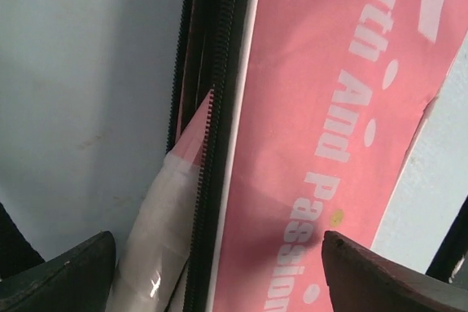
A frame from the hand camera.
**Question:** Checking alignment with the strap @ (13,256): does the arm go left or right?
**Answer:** left

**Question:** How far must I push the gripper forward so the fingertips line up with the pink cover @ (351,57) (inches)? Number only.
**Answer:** 1.7

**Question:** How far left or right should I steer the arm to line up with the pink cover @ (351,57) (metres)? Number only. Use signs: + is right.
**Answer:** +0.051

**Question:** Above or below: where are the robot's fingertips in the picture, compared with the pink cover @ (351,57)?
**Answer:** below

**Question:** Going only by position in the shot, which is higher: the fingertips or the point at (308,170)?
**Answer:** the point at (308,170)

